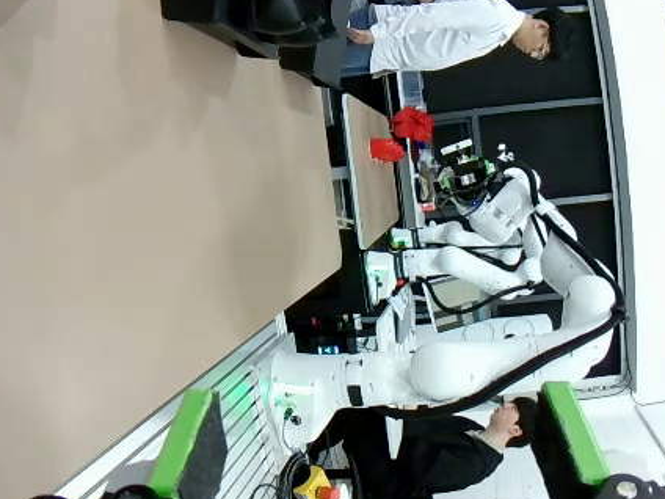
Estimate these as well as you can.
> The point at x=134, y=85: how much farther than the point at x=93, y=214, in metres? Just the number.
0.074
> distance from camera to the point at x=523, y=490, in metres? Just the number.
3.309
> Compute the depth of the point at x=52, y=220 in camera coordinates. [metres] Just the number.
0.386
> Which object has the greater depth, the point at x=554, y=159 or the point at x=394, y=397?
point at x=554, y=159
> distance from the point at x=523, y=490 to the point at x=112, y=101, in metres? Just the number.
3.591
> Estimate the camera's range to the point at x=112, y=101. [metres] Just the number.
0.473
